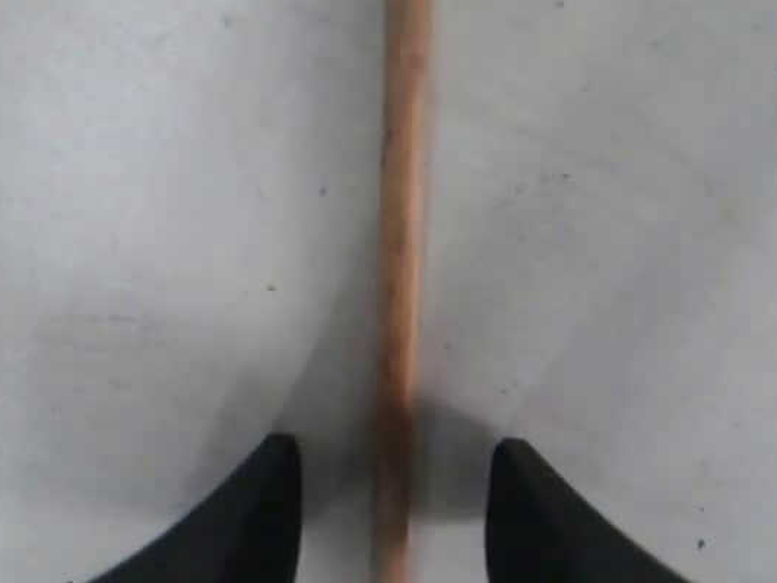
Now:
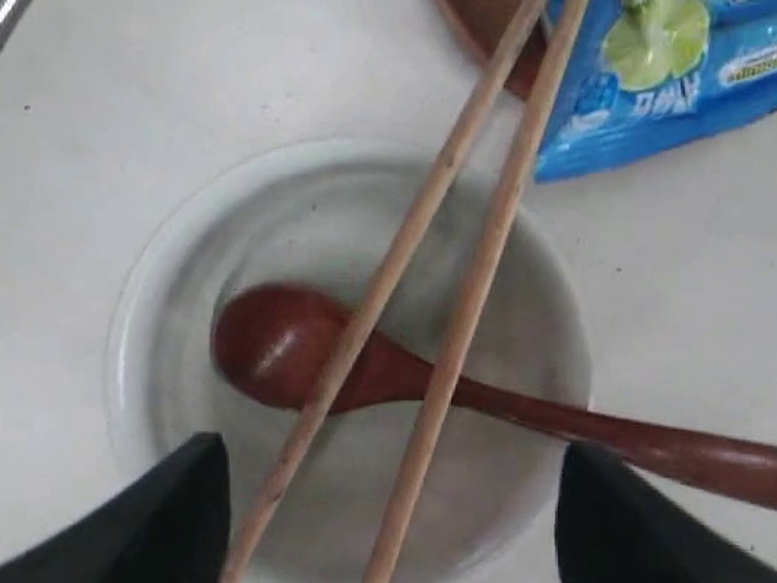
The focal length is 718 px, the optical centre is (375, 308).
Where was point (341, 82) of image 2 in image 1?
out of view
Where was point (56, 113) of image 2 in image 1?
out of view
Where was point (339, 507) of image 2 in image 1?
out of view
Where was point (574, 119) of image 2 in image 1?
out of view
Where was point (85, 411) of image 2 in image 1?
out of view
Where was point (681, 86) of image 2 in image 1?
out of view
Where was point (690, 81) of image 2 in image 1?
out of view
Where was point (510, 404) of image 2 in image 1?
out of view
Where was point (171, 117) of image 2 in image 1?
out of view
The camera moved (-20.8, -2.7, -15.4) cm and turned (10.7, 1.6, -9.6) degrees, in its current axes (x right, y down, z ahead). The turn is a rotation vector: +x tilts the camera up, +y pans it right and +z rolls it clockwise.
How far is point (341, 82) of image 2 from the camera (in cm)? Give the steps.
Same point in image 1: out of view, so can't triangulate
Depth by eye ≈ 23.0 cm
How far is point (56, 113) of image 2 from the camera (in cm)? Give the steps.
Same point in image 1: out of view, so can't triangulate
Depth by eye ≈ 22.9 cm
